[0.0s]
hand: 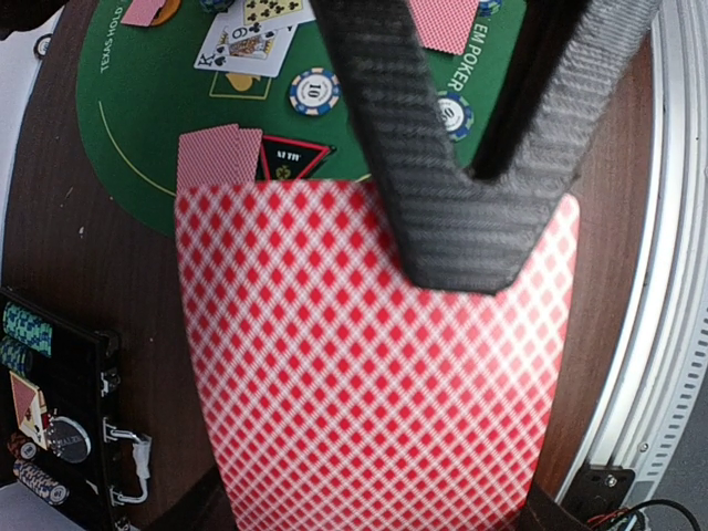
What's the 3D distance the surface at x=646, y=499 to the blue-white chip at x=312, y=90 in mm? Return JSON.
{"estimate_mm": 515}
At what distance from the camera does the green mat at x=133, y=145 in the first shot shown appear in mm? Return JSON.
{"estimate_mm": 294}
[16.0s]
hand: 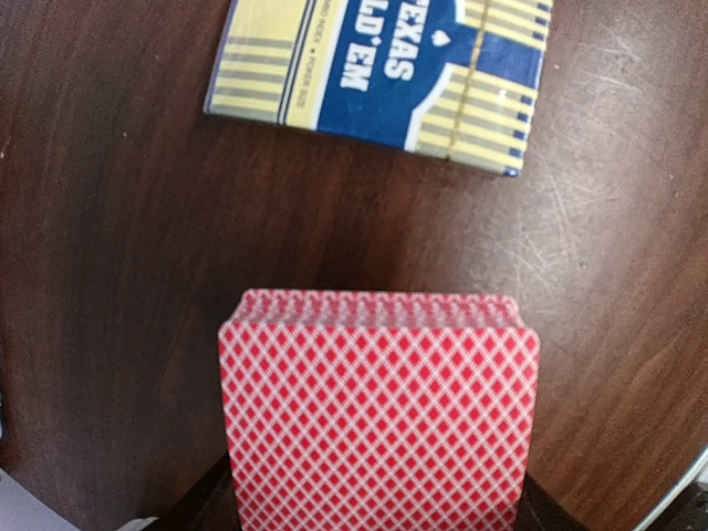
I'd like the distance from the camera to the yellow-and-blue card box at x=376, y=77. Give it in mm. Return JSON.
{"estimate_mm": 88}
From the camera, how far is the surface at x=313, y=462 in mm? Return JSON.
{"estimate_mm": 68}
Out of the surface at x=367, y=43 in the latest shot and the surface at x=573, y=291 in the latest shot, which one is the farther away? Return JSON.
{"estimate": "surface at x=573, y=291 in the latest shot"}
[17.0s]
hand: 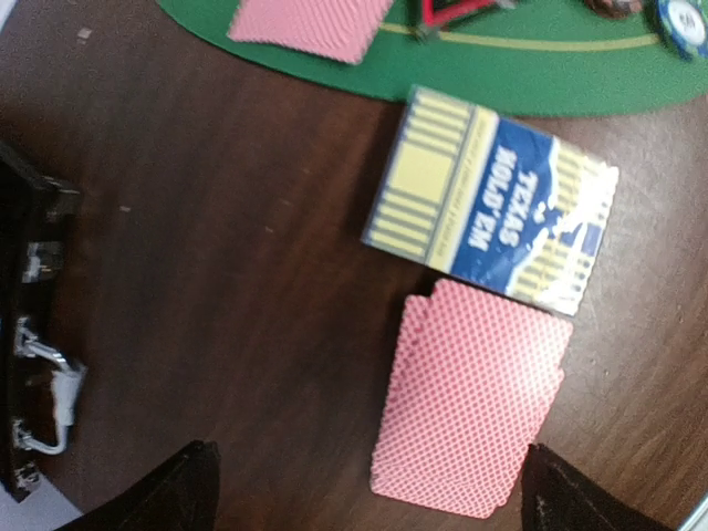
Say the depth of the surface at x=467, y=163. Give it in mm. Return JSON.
{"estimate_mm": 131}
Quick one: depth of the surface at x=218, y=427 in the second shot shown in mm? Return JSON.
{"estimate_mm": 144}
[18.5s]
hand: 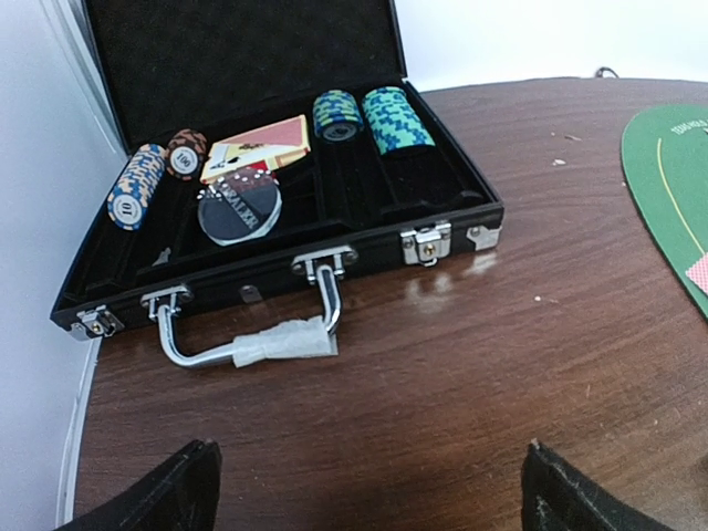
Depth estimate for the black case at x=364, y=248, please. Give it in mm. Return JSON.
{"estimate_mm": 193}
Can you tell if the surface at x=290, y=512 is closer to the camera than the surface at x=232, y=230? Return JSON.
{"estimate": true}
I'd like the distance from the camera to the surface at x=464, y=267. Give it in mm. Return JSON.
{"estimate_mm": 207}
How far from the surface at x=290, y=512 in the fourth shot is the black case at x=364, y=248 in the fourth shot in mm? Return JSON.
{"estimate_mm": 133}
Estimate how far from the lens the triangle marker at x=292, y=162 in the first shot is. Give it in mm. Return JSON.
{"estimate_mm": 270}
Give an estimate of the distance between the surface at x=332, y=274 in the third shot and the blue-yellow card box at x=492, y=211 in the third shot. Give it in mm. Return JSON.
{"estimate_mm": 73}
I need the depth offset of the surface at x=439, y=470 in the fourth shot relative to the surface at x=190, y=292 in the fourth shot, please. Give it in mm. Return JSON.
{"estimate_mm": -54}
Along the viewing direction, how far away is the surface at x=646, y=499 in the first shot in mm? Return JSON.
{"estimate_mm": 271}
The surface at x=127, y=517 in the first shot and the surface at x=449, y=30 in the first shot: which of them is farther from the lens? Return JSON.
{"estimate": "surface at x=127, y=517 in the first shot"}
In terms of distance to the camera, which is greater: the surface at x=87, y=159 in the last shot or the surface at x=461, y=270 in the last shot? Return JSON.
{"estimate": "surface at x=87, y=159 in the last shot"}
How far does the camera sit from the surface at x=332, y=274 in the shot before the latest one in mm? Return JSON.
{"estimate_mm": 163}
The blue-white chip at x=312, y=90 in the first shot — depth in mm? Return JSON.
{"estimate_mm": 261}
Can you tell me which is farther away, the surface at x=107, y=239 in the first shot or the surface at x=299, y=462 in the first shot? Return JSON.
{"estimate": "surface at x=107, y=239 in the first shot"}
